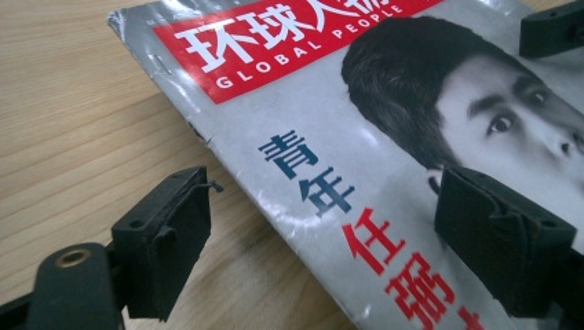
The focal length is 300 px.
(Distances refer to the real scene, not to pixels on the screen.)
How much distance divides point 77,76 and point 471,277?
0.656 feet

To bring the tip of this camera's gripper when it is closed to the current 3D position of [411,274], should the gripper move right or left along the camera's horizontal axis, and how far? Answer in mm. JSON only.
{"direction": "right", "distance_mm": 22}

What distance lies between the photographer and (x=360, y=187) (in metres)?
0.09

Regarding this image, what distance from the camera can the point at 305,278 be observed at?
0.400 ft

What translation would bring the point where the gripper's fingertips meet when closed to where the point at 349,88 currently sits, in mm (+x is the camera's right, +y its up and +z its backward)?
(11, 36, -1)

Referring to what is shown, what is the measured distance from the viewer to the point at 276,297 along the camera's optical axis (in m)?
0.12

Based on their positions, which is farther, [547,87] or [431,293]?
[547,87]

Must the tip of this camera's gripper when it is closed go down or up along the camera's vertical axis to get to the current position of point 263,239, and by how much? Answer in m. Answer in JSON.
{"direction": "down", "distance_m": 0.026}

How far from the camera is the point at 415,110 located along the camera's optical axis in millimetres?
112

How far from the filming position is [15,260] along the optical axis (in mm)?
110

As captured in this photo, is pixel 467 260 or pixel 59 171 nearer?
pixel 467 260

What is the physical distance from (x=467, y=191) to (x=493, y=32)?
0.14m

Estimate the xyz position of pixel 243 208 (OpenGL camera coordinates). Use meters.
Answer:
(-0.022, -0.020, -0.134)

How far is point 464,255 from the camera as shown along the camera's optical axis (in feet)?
0.25

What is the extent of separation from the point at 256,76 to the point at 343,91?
0.107 ft

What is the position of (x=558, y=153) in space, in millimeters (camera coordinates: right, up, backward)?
(113, 5, -125)

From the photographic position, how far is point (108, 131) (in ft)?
0.47

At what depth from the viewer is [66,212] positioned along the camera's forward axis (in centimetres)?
12.2

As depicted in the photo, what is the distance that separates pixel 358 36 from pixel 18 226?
16.6 centimetres

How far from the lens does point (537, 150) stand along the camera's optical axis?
0.12 metres

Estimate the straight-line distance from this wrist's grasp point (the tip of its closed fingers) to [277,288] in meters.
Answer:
0.05

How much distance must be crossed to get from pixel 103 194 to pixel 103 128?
3.7 cm

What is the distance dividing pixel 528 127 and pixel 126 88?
0.20 m

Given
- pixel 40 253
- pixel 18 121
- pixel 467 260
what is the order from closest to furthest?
pixel 467 260 < pixel 40 253 < pixel 18 121

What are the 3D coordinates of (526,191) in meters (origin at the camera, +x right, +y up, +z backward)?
(0.079, -0.009, -0.099)

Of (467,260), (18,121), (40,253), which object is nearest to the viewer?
(467,260)

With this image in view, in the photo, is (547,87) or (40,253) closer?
(40,253)
